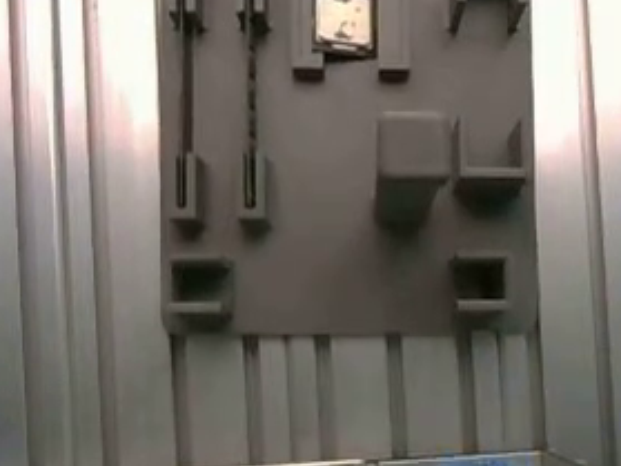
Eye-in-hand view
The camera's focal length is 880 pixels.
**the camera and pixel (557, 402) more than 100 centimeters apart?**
no

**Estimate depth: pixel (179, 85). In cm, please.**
52.0

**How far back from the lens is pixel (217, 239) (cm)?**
50.1

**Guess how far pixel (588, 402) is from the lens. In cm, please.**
48.2

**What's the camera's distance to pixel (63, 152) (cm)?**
52.7

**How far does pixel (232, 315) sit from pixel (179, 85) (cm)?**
13.1

